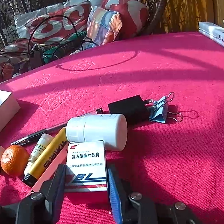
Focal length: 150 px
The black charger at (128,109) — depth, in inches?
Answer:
approx. 6.4 in
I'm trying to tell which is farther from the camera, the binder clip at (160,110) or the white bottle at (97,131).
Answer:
the binder clip
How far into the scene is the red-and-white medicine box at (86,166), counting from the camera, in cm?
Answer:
approx. 10.8 cm
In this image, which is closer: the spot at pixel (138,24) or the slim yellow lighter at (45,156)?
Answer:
the slim yellow lighter at (45,156)
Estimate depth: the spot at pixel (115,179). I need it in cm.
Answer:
approx. 9.2 cm
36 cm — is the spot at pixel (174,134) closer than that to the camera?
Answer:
yes
